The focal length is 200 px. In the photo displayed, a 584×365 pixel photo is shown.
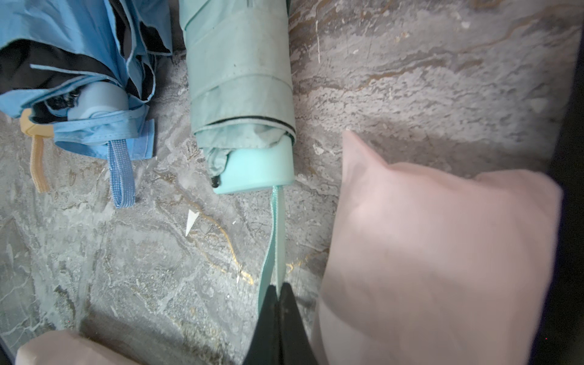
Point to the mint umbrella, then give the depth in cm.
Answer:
[243,94], 9.3 cm

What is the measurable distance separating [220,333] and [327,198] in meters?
0.112

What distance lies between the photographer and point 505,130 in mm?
93

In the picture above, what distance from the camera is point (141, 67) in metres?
0.156

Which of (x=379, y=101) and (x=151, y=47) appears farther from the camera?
(x=151, y=47)

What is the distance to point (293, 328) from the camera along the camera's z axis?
69 millimetres

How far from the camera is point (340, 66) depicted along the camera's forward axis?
0.122m

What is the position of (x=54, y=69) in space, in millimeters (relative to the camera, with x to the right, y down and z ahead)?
(-149, -68, 133)

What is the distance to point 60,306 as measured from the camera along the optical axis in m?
0.210

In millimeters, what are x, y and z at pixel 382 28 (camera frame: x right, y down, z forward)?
(57, -80, 115)

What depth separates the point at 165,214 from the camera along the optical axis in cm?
16.5

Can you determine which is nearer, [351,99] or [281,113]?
[281,113]

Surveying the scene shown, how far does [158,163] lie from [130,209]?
49mm

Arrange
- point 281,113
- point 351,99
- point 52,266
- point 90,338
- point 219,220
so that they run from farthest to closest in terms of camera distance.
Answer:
point 52,266, point 90,338, point 219,220, point 351,99, point 281,113

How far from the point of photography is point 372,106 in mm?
114

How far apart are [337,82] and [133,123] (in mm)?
152

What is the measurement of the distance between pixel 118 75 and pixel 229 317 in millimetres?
193

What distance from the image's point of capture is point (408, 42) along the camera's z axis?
110mm
